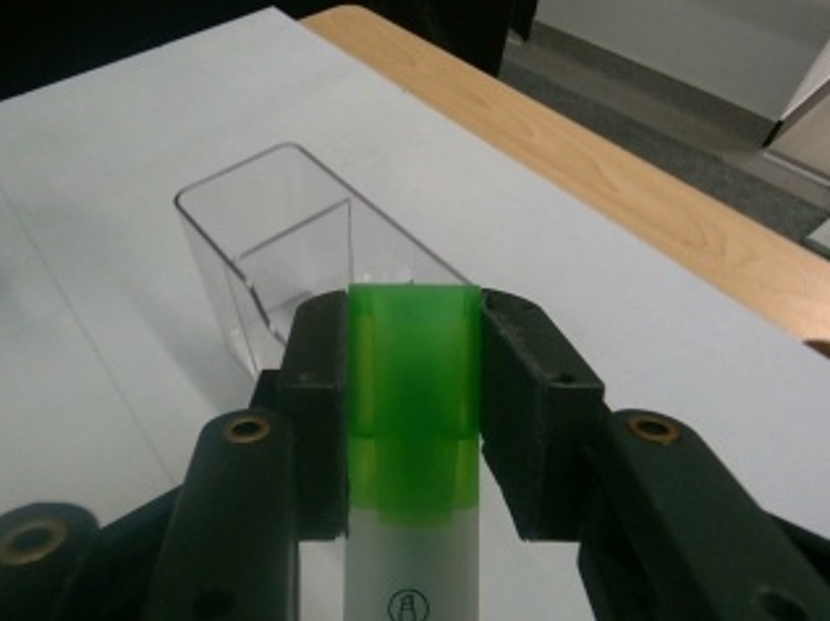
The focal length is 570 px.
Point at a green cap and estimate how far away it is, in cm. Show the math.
Pixel: (412, 320)
Opposite edges: (415, 286), (415, 522)
Apparent size = 522 - 286 = 236 px
Actual size ≈ 3.3 cm
Depth = focal length · actual size / apparent size = 570 · 3.3 / 236 = 8.0 cm
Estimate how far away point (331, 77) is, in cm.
48.0
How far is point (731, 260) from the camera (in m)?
0.370
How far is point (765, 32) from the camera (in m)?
1.392
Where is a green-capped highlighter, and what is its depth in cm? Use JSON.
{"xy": [412, 554], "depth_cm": 7.8}
